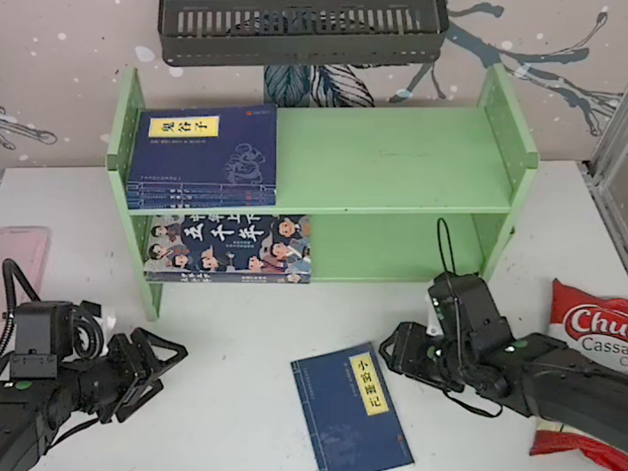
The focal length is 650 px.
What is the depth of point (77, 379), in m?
0.72
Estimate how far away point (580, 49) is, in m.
1.08
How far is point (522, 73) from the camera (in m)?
1.12
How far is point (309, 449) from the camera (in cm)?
88.7
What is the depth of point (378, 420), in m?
0.91
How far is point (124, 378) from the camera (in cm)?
75.7
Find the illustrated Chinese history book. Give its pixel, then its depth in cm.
(180, 247), 92.3 cm
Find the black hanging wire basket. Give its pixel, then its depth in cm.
(229, 18), 107.7 cm
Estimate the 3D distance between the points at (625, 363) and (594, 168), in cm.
47.6
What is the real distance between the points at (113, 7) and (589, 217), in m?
0.90
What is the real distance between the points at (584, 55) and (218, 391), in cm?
81.3
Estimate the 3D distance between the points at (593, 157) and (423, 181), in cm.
59.6
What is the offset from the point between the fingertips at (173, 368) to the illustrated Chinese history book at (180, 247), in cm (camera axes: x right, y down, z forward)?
-0.1, -15.5, 7.2
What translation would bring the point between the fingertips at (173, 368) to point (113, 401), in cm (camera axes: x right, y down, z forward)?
-5.9, 1.9, -8.9
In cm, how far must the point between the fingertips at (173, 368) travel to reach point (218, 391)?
11.9
